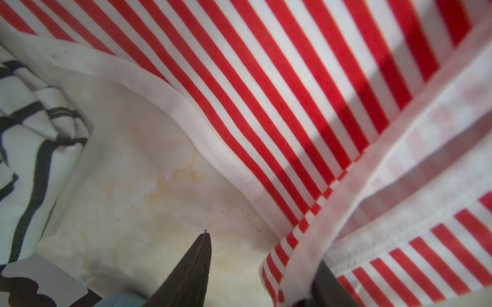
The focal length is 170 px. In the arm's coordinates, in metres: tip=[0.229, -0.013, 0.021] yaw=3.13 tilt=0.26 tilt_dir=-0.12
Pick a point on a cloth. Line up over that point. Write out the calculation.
Cloth: pixel (43, 131)
Where the gripper would land: (251, 225)
Gap right in the image ≈ -0.104 m
Gap up in the image ≈ 0.057 m
Image right, in the arm's axes = (cos(yaw), sin(yaw)) = (cos(3.13), sin(3.13)) = (-1.000, 0.012)
Image up, in the arm's axes = (-sin(yaw), cos(yaw)) = (-0.012, -1.000)
Move = gap right × image right + gap up × image up = -0.104 × (-1.000, 0.012) + 0.057 × (-0.012, -1.000) = (0.103, -0.058) m
New position = tip + move = (0.229, -0.013) + (0.103, -0.058) = (0.332, -0.071) m
Distance to move = √(0.103² + (-0.058)²) = 0.118 m
Already lined up (within 0.02 m)? 0.118 ≥ 0.02, so no
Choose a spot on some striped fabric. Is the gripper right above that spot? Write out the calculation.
Striped fabric: pixel (298, 76)
Where the gripper would land: (251, 225)
Gap right in the image ≈ 0.018 m
Gap up in the image ≈ 0.081 m
Image right, in the arm's axes = (cos(yaw), sin(yaw)) = (cos(3.13), sin(3.13)) = (-1.000, 0.012)
Image up, in the arm's axes = (-sin(yaw), cos(yaw)) = (-0.012, -1.000)
Move = gap right × image right + gap up × image up = 0.018 × (-1.000, 0.012) + 0.081 × (-0.012, -1.000) = (-0.019, -0.081) m
New position = tip + move = (0.229, -0.013) + (-0.019, -0.081) = (0.210, -0.094) m
Distance to move = √((-0.019)² + (-0.081)²) = 0.083 m
Lined up (within 0.02 m)? 0.083 ≥ 0.02, so no
